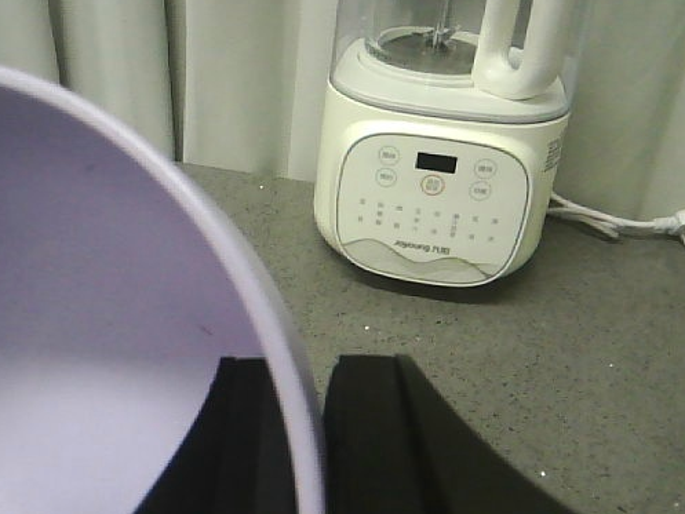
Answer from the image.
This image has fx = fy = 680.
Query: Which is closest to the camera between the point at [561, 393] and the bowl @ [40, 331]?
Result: The bowl @ [40, 331], I think.
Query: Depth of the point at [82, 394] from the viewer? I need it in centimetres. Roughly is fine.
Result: The camera is 16 cm from the point at [82, 394].
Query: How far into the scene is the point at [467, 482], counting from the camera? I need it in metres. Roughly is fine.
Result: About 0.08 m.
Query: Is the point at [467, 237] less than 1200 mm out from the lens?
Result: Yes.
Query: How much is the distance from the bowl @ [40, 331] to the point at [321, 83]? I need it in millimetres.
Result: Around 565 mm, point to point.
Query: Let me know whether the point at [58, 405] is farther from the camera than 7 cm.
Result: Yes.
